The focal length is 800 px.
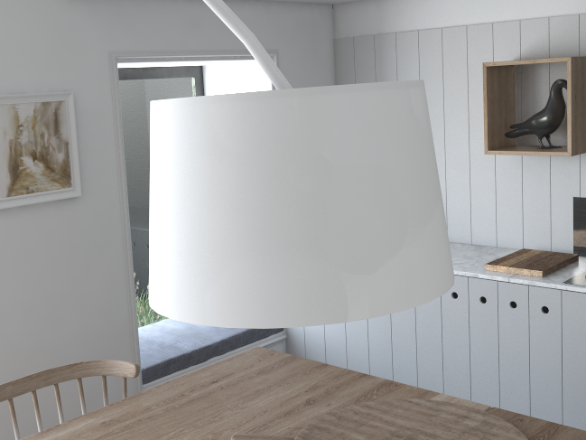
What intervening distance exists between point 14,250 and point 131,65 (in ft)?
3.99

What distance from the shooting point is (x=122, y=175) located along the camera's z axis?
3769mm

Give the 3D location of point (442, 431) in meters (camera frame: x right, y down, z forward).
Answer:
(0.39, 0.55, 2.11)

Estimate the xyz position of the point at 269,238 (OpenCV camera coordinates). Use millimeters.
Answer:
(-29, 23, 974)

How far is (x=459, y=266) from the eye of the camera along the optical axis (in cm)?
396

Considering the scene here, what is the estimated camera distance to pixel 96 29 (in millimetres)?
3605

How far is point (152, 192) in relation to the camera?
3.63 feet

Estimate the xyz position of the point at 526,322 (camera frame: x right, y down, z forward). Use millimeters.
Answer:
(1063, 462, 3663)

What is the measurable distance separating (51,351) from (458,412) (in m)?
2.05

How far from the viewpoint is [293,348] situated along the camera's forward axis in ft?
15.4

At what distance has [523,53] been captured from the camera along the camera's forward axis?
405 centimetres

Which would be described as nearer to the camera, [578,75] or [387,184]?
[387,184]

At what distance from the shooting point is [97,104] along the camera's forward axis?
364 centimetres

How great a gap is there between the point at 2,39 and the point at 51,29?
0.79 feet

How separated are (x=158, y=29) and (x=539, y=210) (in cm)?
215

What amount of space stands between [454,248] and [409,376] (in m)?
0.73

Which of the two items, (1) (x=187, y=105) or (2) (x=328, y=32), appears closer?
(1) (x=187, y=105)

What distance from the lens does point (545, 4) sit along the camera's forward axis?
3.95 metres

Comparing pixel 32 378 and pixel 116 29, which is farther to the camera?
pixel 116 29

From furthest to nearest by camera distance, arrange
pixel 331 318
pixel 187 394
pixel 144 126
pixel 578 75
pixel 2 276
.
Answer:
pixel 144 126 > pixel 578 75 > pixel 2 276 > pixel 187 394 > pixel 331 318

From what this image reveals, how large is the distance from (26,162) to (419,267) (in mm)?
2703

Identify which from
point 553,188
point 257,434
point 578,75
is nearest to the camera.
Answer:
point 257,434

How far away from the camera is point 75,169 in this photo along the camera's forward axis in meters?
3.56
